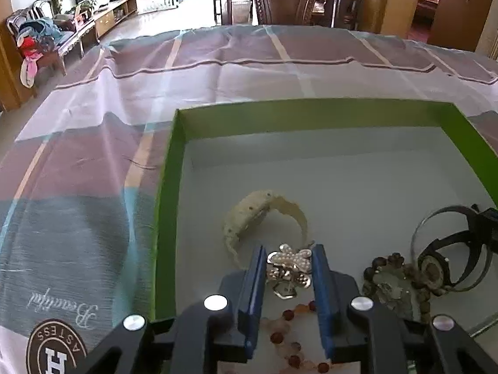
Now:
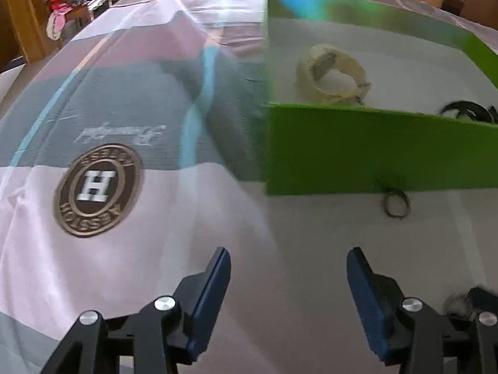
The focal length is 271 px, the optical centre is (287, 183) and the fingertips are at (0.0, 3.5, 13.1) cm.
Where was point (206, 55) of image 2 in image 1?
[127, 199]
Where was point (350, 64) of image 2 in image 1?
[290, 208]
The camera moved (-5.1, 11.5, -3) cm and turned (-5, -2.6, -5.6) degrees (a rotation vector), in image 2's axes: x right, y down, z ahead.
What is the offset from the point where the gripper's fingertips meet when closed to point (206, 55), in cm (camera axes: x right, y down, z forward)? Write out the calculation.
Match in image 1: (127, 199)
Lens distortion: too large to triangulate
Depth ≈ 25.5 cm
Right of the camera ≈ -8.6 cm
Down from the camera ≈ -13.6 cm
From the fingertips = (right, down, depth) − fingertips = (-8.6, -13.6, 25.5) − (0.0, 3.5, 13.1) = (-8.6, -17.1, 12.4) cm
Would the fingertips close on that exact spot? no
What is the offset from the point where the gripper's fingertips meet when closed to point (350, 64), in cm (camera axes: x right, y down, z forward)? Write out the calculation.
Match in image 1: (290, 208)
Lens distortion: too large to triangulate
Depth ≈ 23.1 cm
Right of the camera ≈ 5.9 cm
Down from the camera ≈ -11.2 cm
From the fingertips = (right, down, depth) − fingertips = (5.9, -11.2, 23.1) − (0.0, 3.5, 13.1) = (5.9, -14.7, 10.0) cm
Would the fingertips close on that exact spot? no
